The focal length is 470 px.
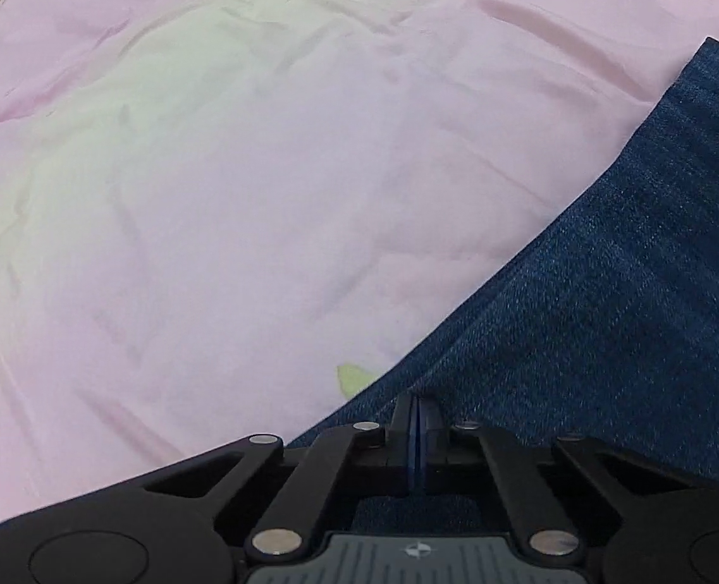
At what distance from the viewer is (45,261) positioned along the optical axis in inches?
9.88

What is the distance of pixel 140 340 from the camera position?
0.666 ft

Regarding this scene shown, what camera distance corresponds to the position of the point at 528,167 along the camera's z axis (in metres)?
0.204

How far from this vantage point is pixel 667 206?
0.154m

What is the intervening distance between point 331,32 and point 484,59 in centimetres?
11.6

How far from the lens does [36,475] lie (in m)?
0.182

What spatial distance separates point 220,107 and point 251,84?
2.6cm

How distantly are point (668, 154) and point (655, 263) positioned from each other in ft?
0.177

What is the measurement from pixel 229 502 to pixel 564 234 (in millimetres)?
142

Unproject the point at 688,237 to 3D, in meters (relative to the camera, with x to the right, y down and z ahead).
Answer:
(0.123, -0.021, 0.147)

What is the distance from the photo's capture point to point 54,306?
0.231m

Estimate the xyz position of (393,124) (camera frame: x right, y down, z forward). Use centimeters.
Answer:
(1.6, -8.7, 23.6)

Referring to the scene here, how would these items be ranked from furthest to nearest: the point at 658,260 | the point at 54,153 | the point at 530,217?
the point at 54,153, the point at 530,217, the point at 658,260

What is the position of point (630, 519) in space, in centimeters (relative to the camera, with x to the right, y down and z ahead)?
(4.0, 3.5, 5.7)

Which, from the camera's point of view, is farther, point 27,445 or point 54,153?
point 54,153

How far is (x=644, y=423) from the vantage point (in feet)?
0.412

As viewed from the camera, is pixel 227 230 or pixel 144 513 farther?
pixel 227 230

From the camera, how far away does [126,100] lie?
1.022ft

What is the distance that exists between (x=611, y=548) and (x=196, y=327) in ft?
0.600

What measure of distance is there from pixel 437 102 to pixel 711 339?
18.0 centimetres

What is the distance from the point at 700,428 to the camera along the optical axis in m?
0.117

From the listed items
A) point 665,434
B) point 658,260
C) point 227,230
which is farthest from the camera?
point 227,230
